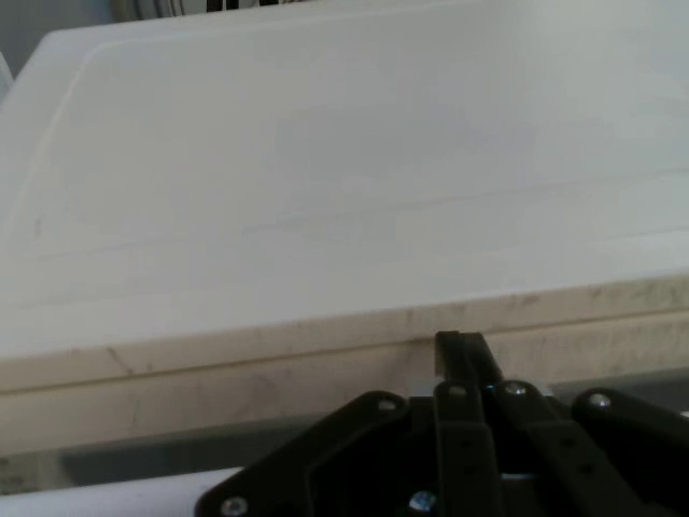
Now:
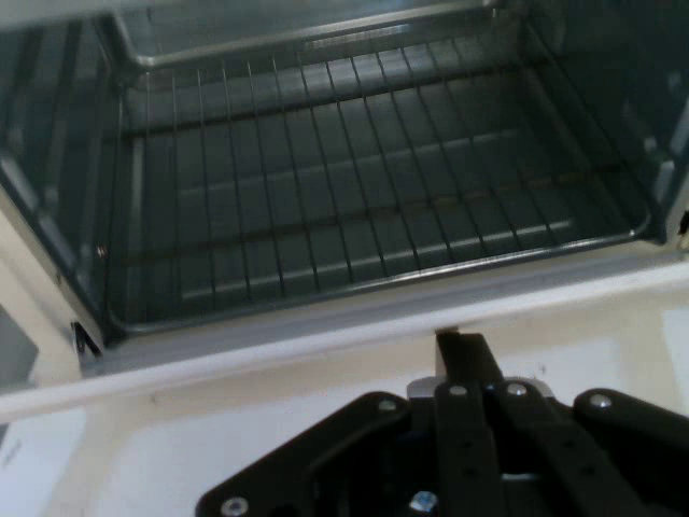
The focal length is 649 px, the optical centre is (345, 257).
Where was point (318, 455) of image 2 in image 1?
on the gripper
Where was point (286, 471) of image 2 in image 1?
on the gripper
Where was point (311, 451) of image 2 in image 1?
on the gripper
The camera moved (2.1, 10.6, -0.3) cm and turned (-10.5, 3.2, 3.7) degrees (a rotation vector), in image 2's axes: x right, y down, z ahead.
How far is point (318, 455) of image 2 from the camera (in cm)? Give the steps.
Same point in image 1: it moves with the camera, so can't triangulate
Depth: about 11.7 cm
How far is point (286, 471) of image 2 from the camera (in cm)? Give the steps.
Same point in image 1: it moves with the camera, so can't triangulate
Depth: about 11.3 cm
